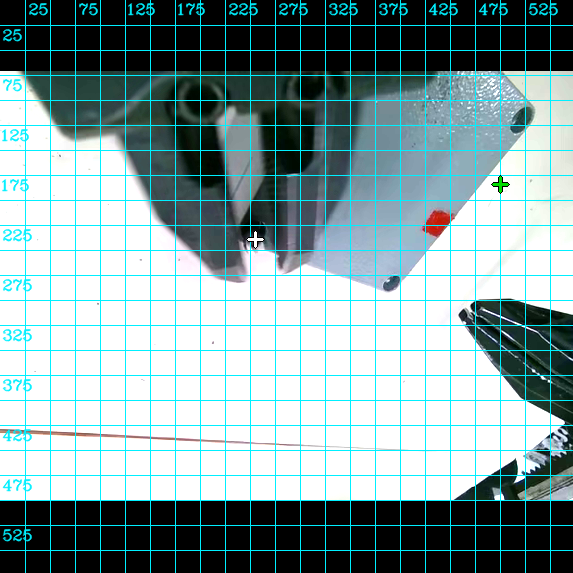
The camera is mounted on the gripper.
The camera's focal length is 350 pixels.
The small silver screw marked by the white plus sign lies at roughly 4 inches from the camera.
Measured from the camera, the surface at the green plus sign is 7 inches away.
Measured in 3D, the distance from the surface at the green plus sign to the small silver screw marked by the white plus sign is 6 inches.
